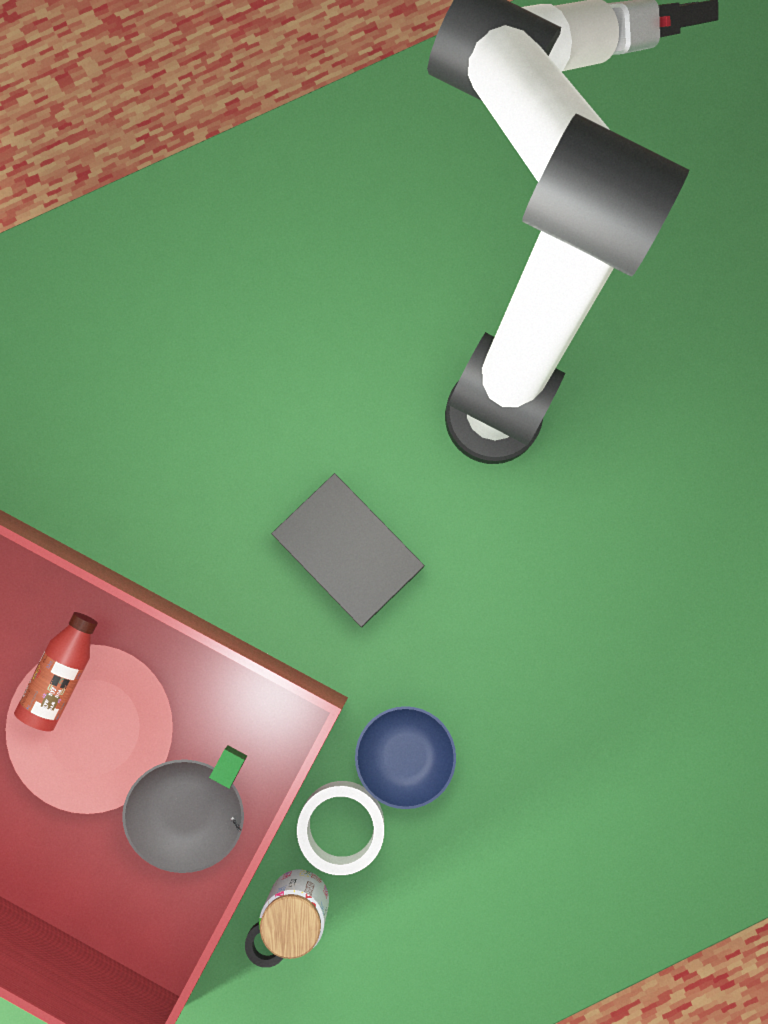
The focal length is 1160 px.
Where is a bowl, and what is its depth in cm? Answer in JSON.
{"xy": [182, 817], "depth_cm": 135.6}
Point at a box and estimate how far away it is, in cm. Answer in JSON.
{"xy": [348, 550], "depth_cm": 135.0}
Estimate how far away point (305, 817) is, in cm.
132.1
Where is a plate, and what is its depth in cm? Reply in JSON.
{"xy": [95, 736], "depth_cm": 137.1}
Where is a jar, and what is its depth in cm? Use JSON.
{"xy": [294, 914], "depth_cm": 122.5}
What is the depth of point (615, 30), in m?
1.147
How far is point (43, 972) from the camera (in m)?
1.218
